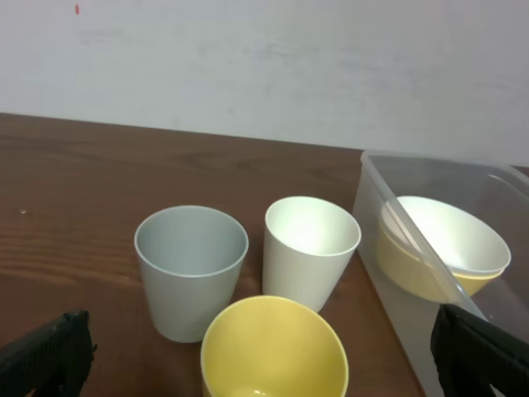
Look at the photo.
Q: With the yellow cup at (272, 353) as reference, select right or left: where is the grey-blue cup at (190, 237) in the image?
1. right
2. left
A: 2
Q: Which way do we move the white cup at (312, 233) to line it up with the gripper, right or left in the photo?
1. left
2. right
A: 1
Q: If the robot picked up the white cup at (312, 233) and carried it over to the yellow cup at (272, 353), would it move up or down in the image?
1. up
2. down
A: 2
